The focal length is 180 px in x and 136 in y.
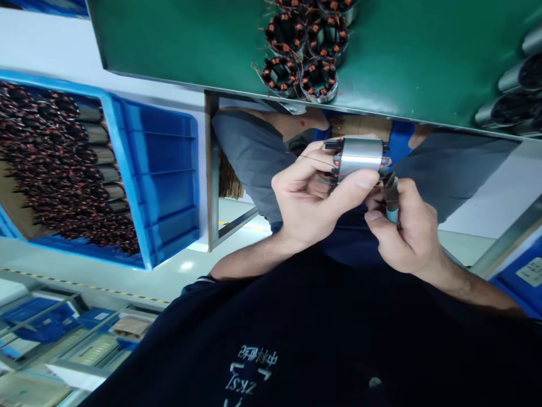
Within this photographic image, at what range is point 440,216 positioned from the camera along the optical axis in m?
0.329

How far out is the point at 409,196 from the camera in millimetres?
132

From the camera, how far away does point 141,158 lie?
1.240ft

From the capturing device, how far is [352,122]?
82.7 centimetres

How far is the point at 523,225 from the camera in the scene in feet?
1.040

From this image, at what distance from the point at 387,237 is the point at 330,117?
961mm

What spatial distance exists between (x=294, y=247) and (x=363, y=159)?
0.456 feet

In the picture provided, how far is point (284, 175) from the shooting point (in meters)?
0.160

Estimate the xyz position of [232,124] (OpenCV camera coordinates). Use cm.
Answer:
(-7.7, -22.6, 41.4)

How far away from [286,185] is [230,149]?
0.328 metres

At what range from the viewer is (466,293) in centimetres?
17.1

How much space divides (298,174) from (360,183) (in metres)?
0.058

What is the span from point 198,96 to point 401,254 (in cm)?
52.9

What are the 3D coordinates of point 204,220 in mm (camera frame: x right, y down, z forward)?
(-195, 69, 607)

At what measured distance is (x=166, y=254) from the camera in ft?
1.815

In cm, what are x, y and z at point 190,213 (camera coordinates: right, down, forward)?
(-22.3, 3.8, 57.9)

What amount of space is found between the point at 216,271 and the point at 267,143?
14.49 inches

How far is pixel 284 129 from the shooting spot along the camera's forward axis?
1.817ft
